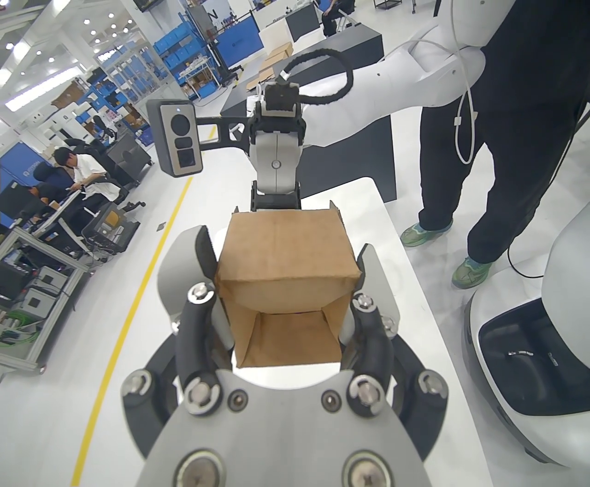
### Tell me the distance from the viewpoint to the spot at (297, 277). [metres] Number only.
0.1

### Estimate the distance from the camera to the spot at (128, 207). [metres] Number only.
3.1

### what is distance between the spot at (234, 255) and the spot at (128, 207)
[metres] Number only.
3.8

